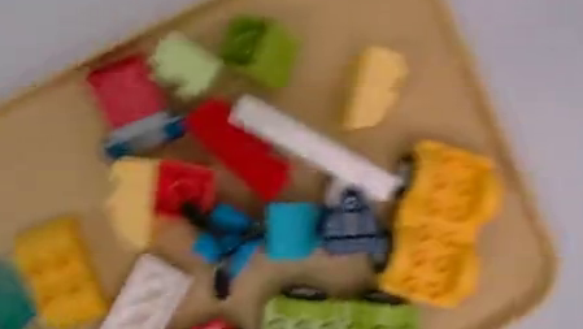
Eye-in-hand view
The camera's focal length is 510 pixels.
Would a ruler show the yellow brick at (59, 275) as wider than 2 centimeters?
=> yes
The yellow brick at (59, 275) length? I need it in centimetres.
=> 6.4 centimeters
